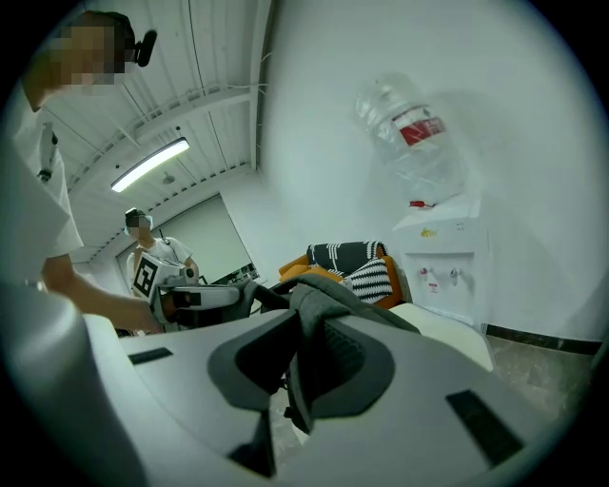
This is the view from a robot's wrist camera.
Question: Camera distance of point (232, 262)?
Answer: ~300.7 centimeters

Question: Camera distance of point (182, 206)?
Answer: ~261.1 centimeters

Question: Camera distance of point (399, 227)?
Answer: ~46.0 centimeters

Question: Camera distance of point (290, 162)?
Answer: ~167.0 centimeters

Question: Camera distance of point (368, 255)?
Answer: ~105.0 centimeters

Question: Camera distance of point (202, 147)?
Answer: ~186.3 centimeters

